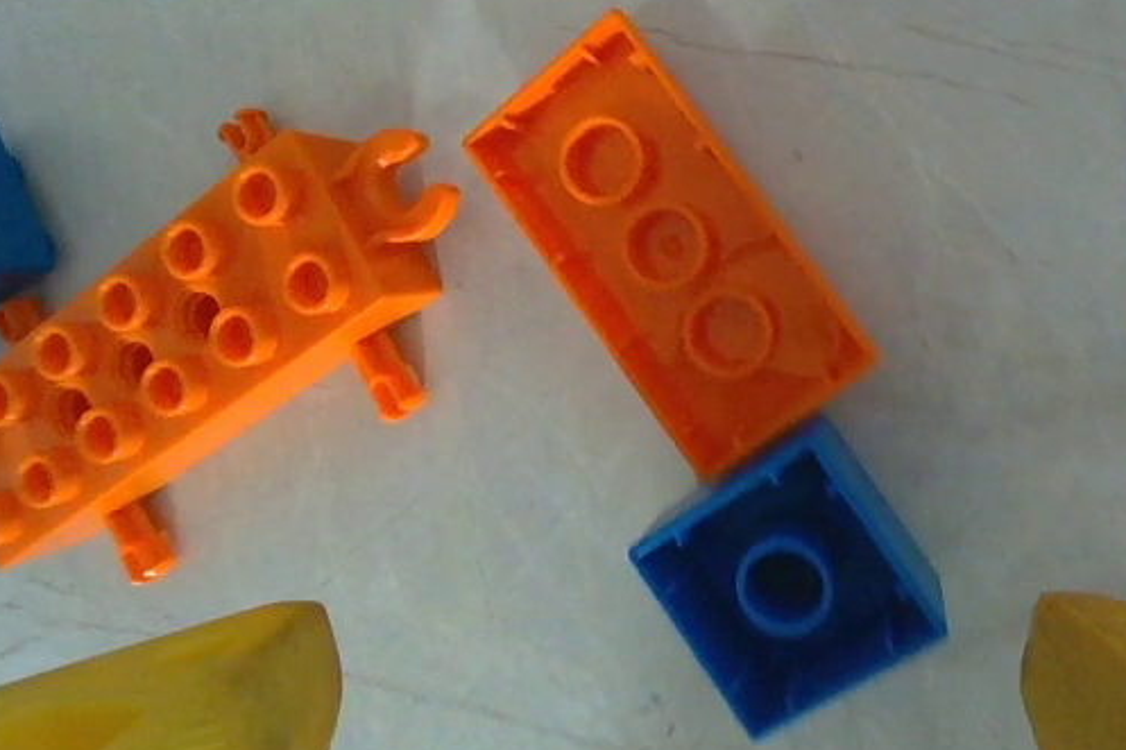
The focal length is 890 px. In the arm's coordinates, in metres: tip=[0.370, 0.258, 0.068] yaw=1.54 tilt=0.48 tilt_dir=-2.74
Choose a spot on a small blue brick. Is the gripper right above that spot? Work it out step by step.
Small blue brick: at (789, 576)
Spot straight below the gripper: (727, 559)
Gap right in the image ≈ 0.009 m
Gap up in the image ≈ -0.002 m
Image right, in the arm's axes = (cos(yaw), sin(yaw)) = (cos(1.54), sin(1.54)) = (0.031, 1.000)
Image up, in the arm's axes = (-sin(yaw), cos(yaw)) = (-1.000, 0.031)
Move = gap right * image right + gap up * image up = 0.009 * (0.031, 1.000) + (-0.002) * (-1.000, 0.031) = (0.002, 0.009) m
Goal = tip + move = (0.370, 0.258) + (0.002, 0.009) = (0.372, 0.267) m
Distance to move = sqrt(0.002^2 + 0.009^2) = 0.009 m
Lined up (within 0.02 m)? 0.009 < 0.02, so yes
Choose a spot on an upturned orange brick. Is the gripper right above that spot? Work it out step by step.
Upturned orange brick: at (669, 302)
Spot straight below the gripper: (727, 559)
Gap right in the image ≈ -0.009 m
Gap up in the image ≈ 0.036 m
Image right, in the arm's axes = (cos(yaw), sin(yaw)) = (cos(1.54), sin(1.54)) = (0.031, 1.000)
Image up, in the arm's axes = (-sin(yaw), cos(yaw)) = (-1.000, 0.031)
Move = gap right * image right + gap up * image up = -0.009 * (0.031, 1.000) + 0.036 * (-1.000, 0.031) = (-0.036, -0.008) m
Goal = tip + move = (0.370, 0.258) + (-0.036, -0.008) = (0.334, 0.250) m
Distance to move = sqrt((-0.036)^2 + (-0.008)^2) = 0.037 m
Lined up (within 0.02 m)? 0.037 >= 0.02, so no
